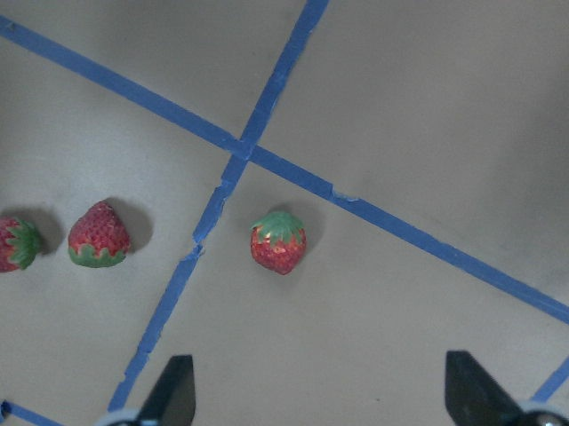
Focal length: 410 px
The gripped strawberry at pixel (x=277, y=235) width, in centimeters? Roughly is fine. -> ~3 cm
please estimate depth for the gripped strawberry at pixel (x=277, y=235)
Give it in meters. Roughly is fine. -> ~0.21 m
